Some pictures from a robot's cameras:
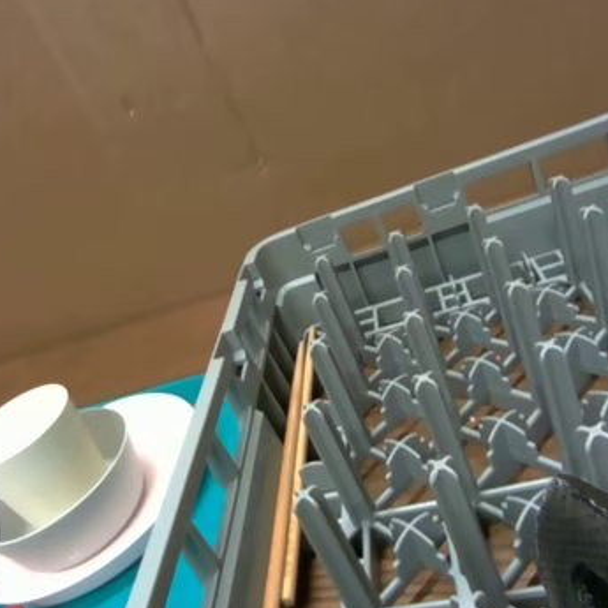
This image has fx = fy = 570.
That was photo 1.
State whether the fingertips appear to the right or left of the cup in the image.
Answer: right
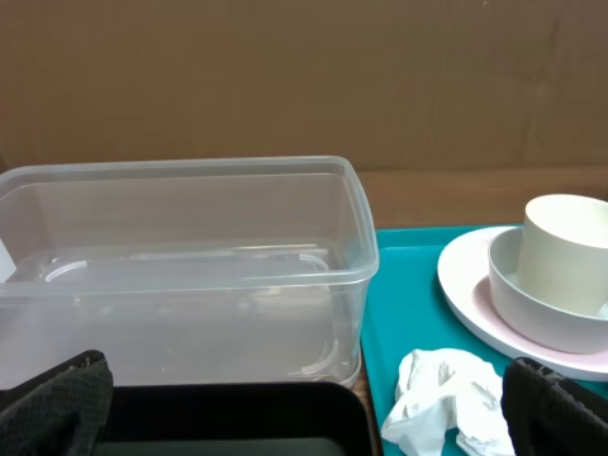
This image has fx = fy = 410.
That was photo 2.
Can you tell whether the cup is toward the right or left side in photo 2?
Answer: right
